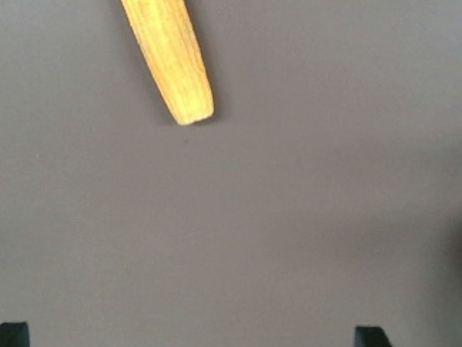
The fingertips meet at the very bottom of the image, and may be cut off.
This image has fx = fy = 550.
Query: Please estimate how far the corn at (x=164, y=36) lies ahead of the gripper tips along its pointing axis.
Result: The corn at (x=164, y=36) is 32.5 centimeters ahead.
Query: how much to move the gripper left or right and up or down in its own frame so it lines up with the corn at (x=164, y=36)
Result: Move the gripper 4.5 centimeters to the left and 11.0 centimeters up.
